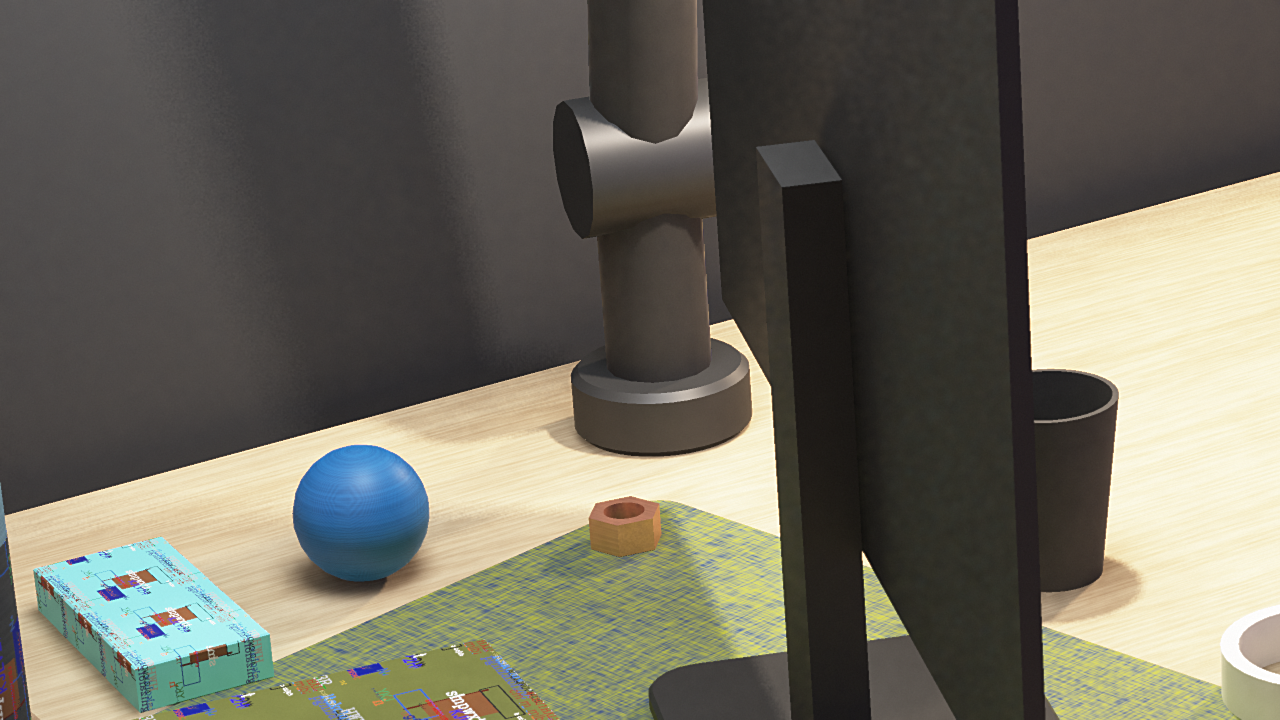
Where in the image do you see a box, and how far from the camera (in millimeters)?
(153,624), 2020 millimeters

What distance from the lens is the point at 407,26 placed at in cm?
229.5

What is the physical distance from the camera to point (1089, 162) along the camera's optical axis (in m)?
2.552

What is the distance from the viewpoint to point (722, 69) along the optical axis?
2.032 meters

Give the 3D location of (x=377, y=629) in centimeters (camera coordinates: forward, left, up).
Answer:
(205.4, 12.5, -12.8)

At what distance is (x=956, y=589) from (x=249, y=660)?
478 mm

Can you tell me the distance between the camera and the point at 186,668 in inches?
78.28

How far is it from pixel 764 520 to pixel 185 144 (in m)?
0.369

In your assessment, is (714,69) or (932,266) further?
(714,69)

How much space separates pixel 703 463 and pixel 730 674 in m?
0.278

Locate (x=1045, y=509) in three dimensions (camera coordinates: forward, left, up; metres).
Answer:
(2.021, -0.190, -0.070)

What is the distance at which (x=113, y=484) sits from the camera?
2.283 metres

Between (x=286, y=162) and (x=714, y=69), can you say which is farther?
(x=286, y=162)

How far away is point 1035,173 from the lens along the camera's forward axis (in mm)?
2534

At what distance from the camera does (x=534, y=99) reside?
2347 millimetres

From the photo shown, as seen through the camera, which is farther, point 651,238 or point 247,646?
point 651,238

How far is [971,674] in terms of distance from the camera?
162.6 cm

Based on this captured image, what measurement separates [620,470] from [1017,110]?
0.782 meters
